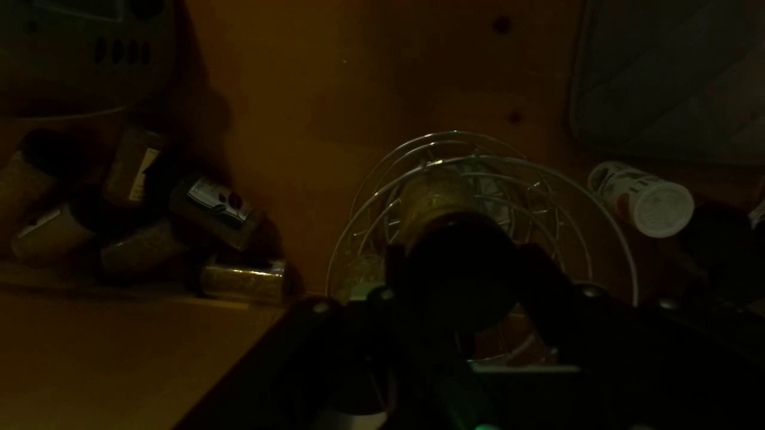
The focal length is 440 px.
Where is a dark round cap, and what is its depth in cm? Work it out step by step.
Pixel: (51, 153)
Opposite edges: (43, 171), (66, 136)
Size in pixels = √((66 - 43)² + (171 - 136)²) = 42 px
True size ≈ 3.9 cm
Distance = focal length · true size / size in pixels = 440 · 3.9 / 42 = 40.9 cm
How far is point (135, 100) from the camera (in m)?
0.34
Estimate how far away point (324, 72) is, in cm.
37.7
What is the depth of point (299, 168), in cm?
40.5
